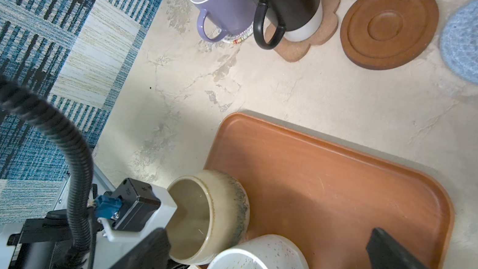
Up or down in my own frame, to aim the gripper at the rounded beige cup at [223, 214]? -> Move the gripper down.
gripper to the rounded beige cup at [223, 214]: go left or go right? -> Easy: left.
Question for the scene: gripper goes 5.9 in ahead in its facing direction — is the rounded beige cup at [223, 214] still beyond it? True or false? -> False
